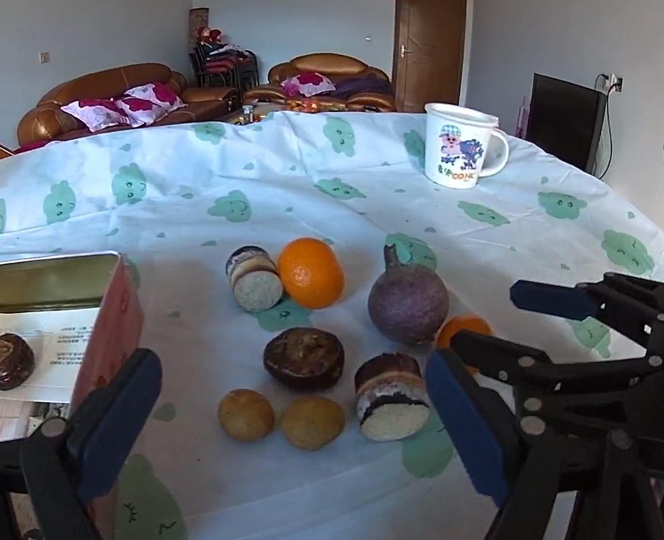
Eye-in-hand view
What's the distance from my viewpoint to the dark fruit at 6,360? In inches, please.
The dark fruit at 6,360 sits about 5.4in away.
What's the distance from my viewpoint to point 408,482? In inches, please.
Point 408,482 sits about 5.6in away.
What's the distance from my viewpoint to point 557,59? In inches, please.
Point 557,59 sits about 76.1in away.
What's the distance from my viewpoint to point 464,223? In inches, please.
Point 464,223 sits about 14.1in away.
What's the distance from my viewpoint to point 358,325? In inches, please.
Point 358,325 sits about 8.9in away.
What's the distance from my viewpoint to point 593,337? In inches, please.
Point 593,337 sits about 8.8in away.
